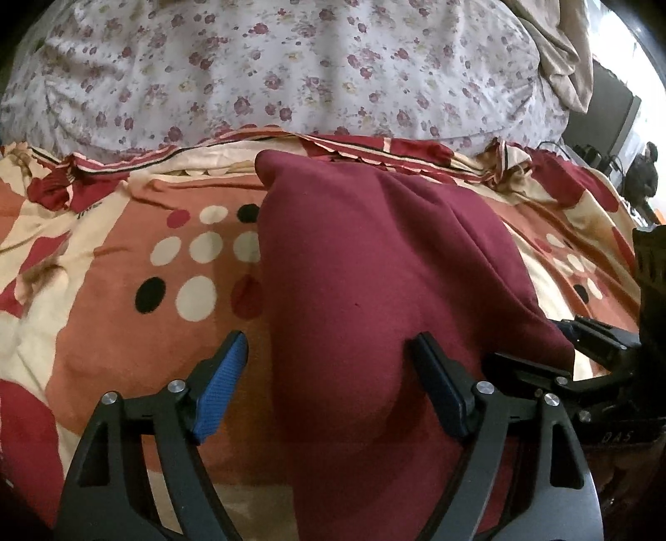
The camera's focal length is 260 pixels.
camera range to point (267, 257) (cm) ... 13
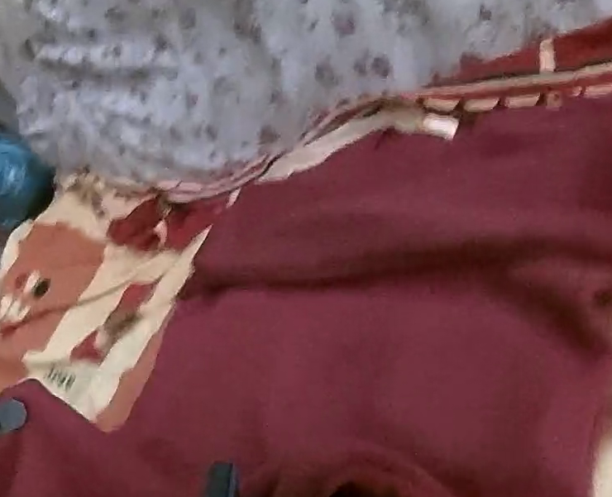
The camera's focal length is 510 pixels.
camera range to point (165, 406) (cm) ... 34
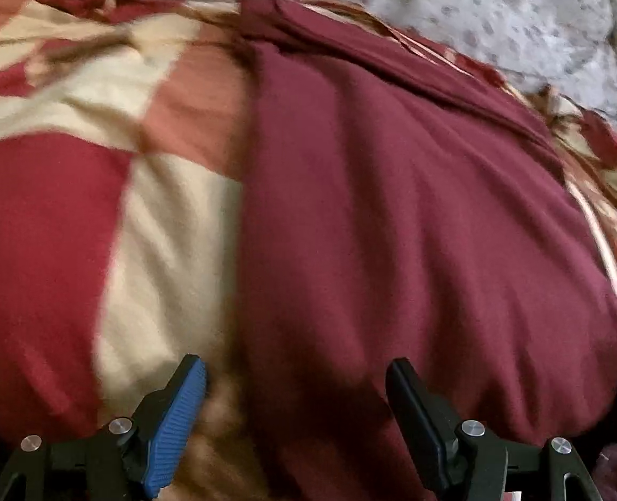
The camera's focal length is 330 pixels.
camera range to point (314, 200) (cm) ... 15
